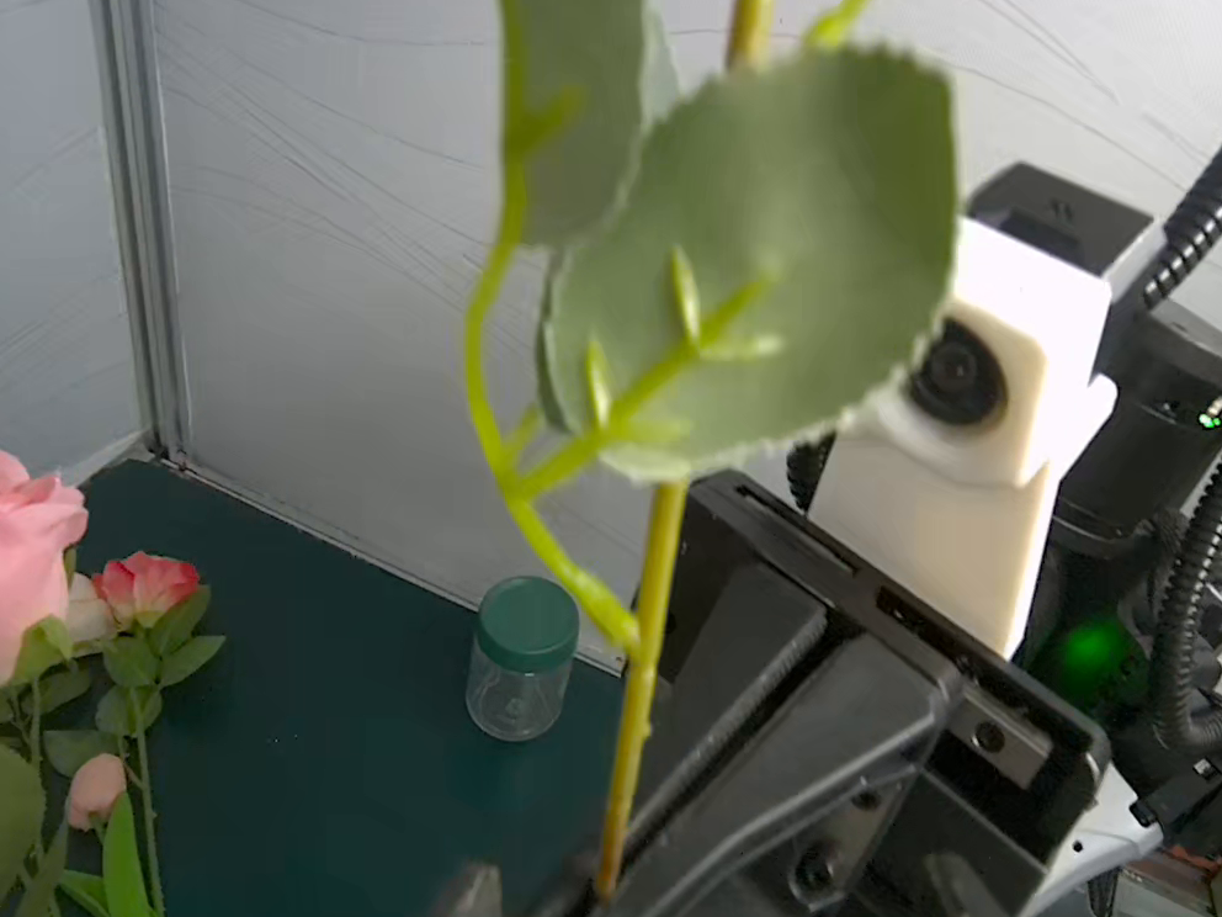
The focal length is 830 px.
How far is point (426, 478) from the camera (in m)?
0.821
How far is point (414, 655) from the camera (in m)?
0.757
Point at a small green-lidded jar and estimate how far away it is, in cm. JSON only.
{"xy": [524, 652], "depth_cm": 65.6}
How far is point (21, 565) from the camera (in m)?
0.219
